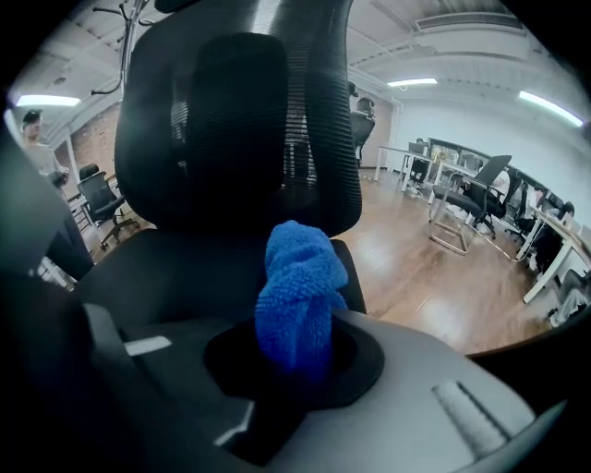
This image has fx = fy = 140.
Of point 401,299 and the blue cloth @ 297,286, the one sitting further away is point 401,299.
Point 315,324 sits 69 millimeters from the camera.
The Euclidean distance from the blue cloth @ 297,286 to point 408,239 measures 1392 millimeters.
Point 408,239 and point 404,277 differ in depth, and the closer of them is point 404,277.
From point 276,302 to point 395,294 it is 897 millimeters.
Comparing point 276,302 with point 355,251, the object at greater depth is point 355,251.
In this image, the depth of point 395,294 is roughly 677 millimeters.
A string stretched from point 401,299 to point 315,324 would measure 879 millimeters.
